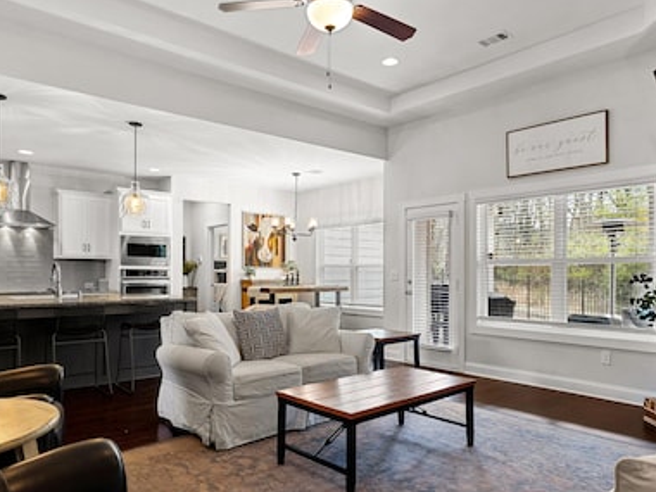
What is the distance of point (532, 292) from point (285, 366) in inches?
116

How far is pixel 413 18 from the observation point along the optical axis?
421cm

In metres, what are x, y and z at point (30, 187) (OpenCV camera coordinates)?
(-3.90, -0.75, 6.79)

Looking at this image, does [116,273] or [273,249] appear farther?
[273,249]

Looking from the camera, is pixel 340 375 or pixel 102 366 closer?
pixel 340 375

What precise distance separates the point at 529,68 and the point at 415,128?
66.8 inches

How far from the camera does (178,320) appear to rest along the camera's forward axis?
3668mm

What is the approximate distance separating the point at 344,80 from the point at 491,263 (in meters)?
2.50

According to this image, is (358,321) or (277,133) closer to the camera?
(277,133)

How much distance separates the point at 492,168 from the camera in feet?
18.2

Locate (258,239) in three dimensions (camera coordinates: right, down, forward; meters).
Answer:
(-1.17, -0.10, 8.60)

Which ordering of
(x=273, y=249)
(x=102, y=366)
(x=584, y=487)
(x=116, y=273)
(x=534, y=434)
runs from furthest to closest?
(x=273, y=249) → (x=116, y=273) → (x=102, y=366) → (x=534, y=434) → (x=584, y=487)

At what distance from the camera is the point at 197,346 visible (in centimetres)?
356

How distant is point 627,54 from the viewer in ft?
14.8

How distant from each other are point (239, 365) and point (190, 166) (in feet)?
13.1

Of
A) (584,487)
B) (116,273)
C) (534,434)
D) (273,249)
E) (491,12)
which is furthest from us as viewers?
(273,249)

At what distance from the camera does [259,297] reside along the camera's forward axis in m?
8.16

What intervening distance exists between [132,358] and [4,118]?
8.40 feet

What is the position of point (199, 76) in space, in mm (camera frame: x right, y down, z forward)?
(-1179, -1532, 4830)

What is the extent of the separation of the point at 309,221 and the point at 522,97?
4344mm

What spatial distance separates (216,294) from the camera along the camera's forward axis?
8.60 metres

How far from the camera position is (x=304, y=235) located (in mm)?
9174

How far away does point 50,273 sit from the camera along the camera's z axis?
273 inches
